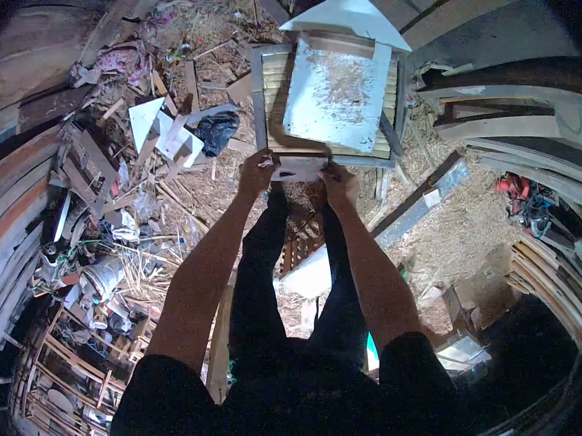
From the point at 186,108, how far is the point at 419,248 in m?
1.464

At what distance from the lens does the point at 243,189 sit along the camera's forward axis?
46.3cm

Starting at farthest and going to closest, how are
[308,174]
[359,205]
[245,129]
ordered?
1. [359,205]
2. [245,129]
3. [308,174]

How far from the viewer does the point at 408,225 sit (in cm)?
106.3

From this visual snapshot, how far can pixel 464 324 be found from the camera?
3.908ft

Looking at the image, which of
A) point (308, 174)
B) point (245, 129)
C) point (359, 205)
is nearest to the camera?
point (308, 174)

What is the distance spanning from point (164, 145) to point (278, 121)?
66.4 cm

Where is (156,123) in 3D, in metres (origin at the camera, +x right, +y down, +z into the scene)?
(-0.632, -0.453, 0.847)

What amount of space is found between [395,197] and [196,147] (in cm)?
96.9

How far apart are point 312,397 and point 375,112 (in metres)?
0.794

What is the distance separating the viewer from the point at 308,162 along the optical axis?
54.4cm

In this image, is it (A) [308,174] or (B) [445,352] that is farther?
(B) [445,352]

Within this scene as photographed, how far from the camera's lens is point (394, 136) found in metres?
0.540

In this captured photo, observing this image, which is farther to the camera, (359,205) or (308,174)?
(359,205)

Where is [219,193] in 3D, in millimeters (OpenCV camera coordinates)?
(-357, -127, 1081)

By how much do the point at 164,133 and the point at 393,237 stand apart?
49.20 inches

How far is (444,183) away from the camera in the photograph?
2.870 ft

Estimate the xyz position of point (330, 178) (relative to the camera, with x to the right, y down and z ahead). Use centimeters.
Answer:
(9.7, -9.6, 53.2)

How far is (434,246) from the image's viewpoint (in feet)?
3.857

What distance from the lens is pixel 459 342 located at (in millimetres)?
916

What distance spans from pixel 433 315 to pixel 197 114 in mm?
2083

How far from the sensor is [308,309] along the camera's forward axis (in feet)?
4.929
